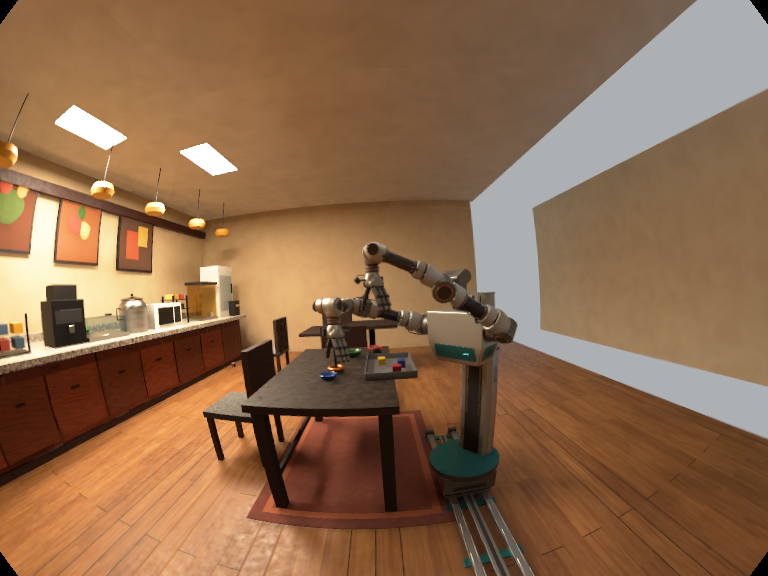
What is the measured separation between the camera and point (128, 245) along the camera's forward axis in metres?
3.261

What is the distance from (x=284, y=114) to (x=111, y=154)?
2.453 m

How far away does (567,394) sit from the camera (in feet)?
8.280

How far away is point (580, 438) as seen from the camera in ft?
5.422

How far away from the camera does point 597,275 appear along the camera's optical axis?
4275 millimetres

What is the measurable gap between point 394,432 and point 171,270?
5.257 m

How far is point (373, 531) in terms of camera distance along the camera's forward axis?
1.108 m

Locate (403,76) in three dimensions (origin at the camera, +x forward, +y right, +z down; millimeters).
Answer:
(2011, 174, -1890)

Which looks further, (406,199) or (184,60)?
(406,199)

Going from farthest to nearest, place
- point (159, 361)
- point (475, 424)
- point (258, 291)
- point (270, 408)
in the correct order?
point (258, 291) → point (159, 361) → point (475, 424) → point (270, 408)

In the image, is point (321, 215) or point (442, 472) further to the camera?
point (321, 215)

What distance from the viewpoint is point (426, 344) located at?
19.441ft

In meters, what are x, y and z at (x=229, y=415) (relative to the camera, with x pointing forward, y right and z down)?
(1.660, -1.109, 0.915)

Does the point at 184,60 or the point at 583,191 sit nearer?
the point at 184,60

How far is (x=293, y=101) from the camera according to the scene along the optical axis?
2.240m

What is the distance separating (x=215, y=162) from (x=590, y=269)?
262.98 inches

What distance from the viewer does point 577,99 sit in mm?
1985

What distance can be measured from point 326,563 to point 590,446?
1975 millimetres

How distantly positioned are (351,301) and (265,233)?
5.202 m

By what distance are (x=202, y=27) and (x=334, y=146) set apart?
2356 millimetres

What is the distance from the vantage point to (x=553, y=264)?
19.072 ft

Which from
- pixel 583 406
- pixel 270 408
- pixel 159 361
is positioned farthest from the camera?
pixel 159 361

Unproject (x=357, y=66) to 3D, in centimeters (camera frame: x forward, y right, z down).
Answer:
(184.8, -22.4, -186.9)
